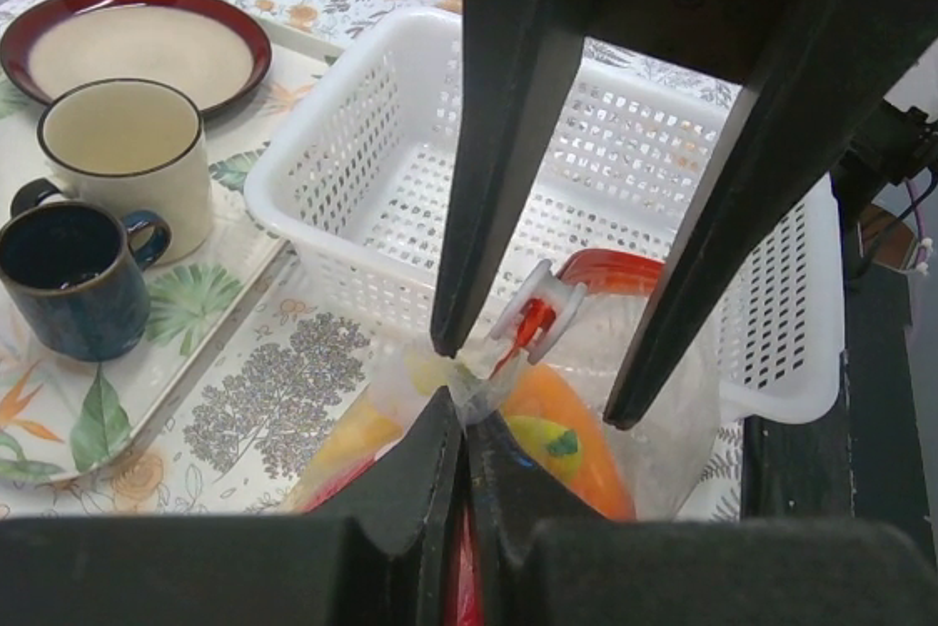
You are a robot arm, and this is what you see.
Operator: From the spot where the gripper fingertips meet, where is the blue cup? I want three numbers in centimetres, along the camera axes x forward, y left, z up.
Robot: (22.4, 23.1, 5.5)
